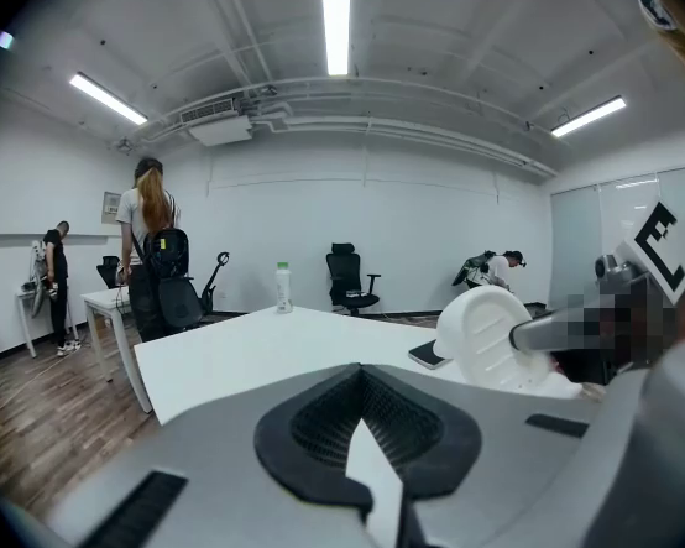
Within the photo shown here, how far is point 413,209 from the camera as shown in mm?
2695

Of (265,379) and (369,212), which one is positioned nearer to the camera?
(265,379)

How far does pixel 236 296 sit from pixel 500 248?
15.202ft

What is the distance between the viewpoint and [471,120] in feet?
7.46

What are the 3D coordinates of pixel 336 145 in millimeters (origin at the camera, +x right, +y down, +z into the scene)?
(-117, -2035, 2620)

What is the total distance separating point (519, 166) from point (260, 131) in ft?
15.29

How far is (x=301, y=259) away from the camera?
108.93 inches

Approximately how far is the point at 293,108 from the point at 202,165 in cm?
183.6

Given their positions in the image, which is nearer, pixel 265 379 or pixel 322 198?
pixel 265 379

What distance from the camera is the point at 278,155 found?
2.62 m

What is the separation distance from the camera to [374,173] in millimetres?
2658

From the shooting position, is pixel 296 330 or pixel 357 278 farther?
pixel 357 278

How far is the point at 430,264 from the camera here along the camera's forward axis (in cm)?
276.6

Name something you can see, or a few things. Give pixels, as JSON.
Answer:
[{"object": "soap dish", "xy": [491, 333]}]

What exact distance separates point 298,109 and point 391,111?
1428mm

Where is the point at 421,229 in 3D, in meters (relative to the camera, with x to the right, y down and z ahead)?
(1.220, -0.705, 2.719)

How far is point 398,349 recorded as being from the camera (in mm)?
419

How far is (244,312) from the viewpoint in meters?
2.84
